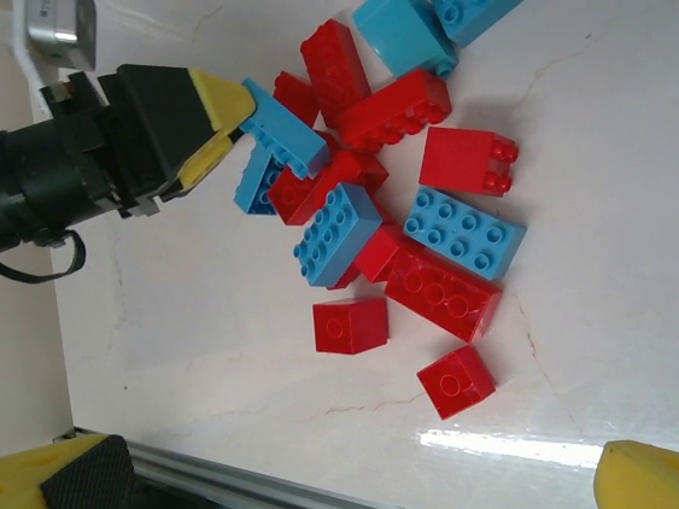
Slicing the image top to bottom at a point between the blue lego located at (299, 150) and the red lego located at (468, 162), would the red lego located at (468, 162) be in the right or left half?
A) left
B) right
B)
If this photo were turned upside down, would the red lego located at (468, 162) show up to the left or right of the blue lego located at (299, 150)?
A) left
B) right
A)
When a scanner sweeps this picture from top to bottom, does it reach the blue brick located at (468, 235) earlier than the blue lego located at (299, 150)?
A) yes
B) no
B)
